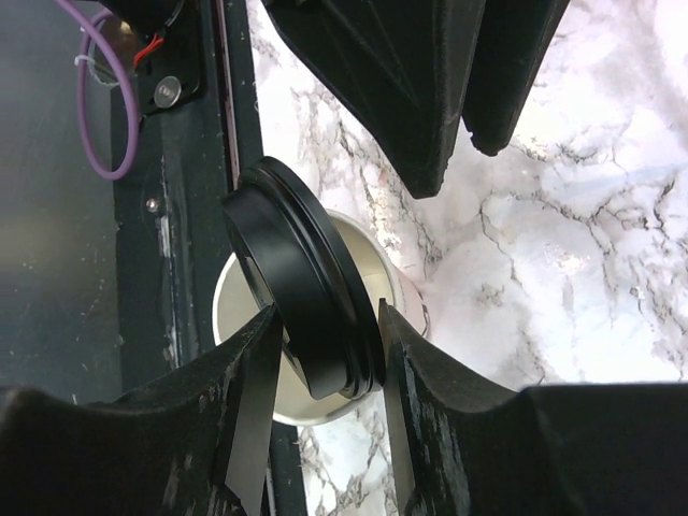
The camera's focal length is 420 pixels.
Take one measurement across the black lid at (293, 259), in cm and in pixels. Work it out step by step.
Actual span ≈ 7.8 cm
Edges: (249, 169), (361, 395)
Span in the image = sqrt((361 - 249)^2 + (395 - 169)^2) = 252 px
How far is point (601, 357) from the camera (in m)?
0.224
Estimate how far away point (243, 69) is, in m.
0.353
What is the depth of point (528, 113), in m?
0.256
